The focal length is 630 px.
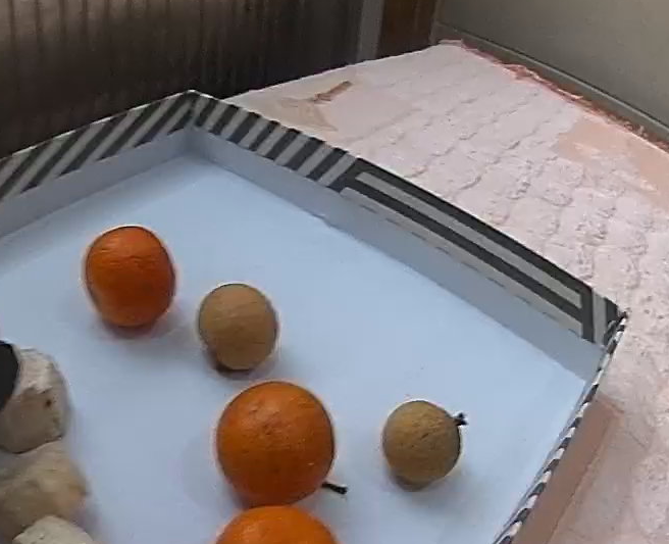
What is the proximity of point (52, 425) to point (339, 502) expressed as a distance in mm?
85

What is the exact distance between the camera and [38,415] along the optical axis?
0.16 m

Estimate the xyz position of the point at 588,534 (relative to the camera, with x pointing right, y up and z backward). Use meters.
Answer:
(0.087, -0.077, -0.181)

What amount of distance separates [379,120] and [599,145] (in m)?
0.20

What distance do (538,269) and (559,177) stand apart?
0.645ft

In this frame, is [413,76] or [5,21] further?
[413,76]

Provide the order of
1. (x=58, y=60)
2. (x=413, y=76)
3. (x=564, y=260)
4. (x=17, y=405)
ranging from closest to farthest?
(x=17, y=405) → (x=564, y=260) → (x=58, y=60) → (x=413, y=76)

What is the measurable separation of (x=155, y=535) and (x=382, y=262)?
154 mm

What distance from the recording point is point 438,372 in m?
0.22

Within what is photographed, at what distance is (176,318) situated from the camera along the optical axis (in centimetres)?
21.5

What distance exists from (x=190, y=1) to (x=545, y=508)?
1.616 ft

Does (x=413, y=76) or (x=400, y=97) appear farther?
(x=413, y=76)

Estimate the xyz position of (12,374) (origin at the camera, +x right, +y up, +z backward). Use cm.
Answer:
(-7.6, -2.3, -13.5)

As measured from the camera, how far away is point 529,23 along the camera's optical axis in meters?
0.72

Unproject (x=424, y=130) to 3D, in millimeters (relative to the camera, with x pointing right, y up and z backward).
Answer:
(63, 95, -413)

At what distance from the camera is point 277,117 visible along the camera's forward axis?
0.38 metres

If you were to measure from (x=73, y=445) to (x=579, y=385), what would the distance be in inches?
7.32

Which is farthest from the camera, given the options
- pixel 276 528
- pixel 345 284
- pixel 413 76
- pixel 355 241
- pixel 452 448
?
pixel 413 76

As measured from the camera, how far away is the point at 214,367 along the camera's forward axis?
20.0cm

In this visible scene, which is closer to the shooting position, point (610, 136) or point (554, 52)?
point (610, 136)

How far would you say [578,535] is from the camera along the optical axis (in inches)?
7.06

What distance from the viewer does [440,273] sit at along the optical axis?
0.26m

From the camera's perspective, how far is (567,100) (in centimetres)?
56.9
